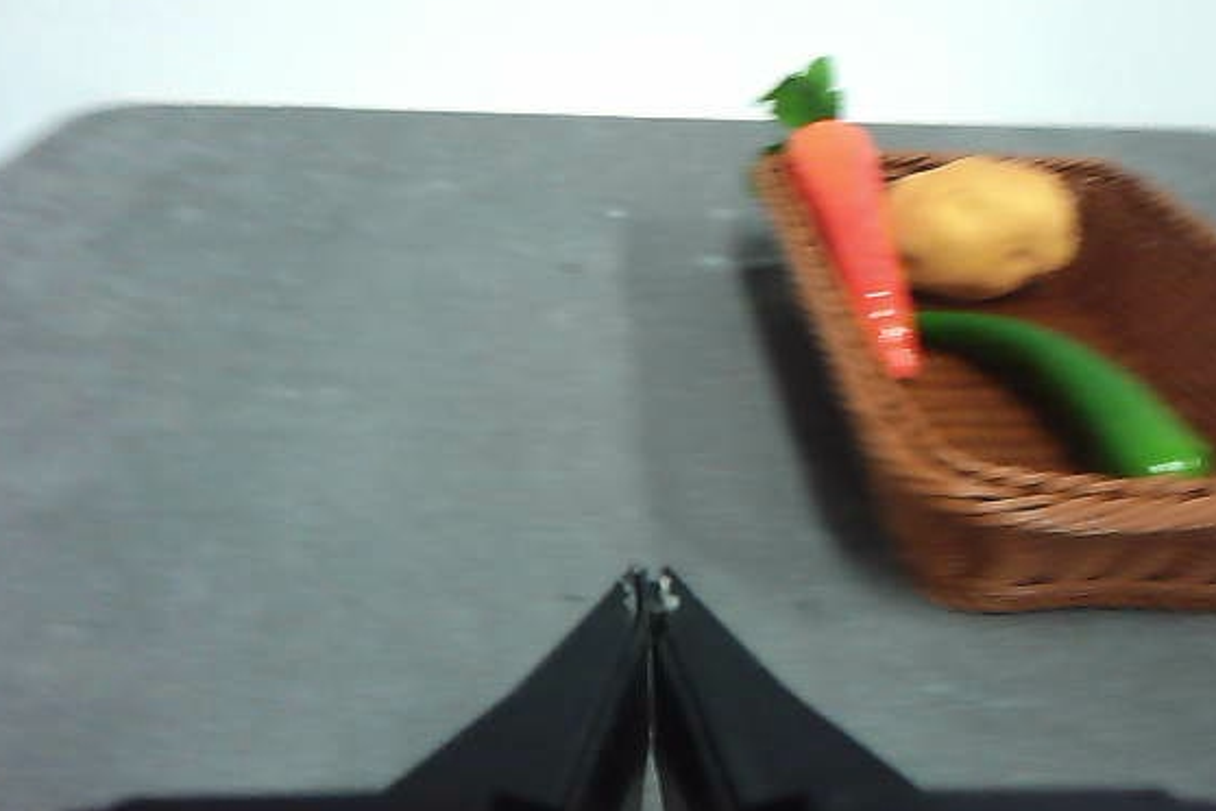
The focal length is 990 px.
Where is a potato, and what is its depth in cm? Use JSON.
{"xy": [979, 225], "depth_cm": 43.4}
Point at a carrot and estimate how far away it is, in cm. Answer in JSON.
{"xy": [835, 162], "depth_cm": 43.9}
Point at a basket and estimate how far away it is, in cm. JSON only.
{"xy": [999, 526], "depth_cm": 25.1}
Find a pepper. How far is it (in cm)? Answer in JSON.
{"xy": [1129, 432], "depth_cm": 32.4}
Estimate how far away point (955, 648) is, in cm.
29.0
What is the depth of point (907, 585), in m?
0.311
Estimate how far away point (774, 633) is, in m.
0.289
